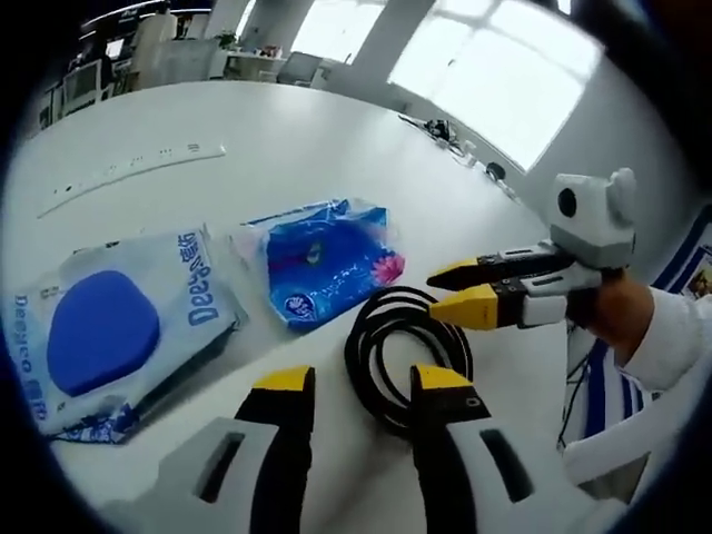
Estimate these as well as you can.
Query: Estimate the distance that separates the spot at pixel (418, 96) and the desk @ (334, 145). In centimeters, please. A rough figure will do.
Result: 216cm
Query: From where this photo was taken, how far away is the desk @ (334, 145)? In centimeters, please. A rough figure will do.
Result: I'd say 38cm.
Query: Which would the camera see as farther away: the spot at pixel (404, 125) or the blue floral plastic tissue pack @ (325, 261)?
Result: That's the spot at pixel (404, 125).
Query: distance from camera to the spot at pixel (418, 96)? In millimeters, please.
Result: 1845mm, roughly.
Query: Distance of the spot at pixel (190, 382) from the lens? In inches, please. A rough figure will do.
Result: Maybe 4in.
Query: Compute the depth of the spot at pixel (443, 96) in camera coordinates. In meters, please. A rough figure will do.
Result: It's 1.73m away.
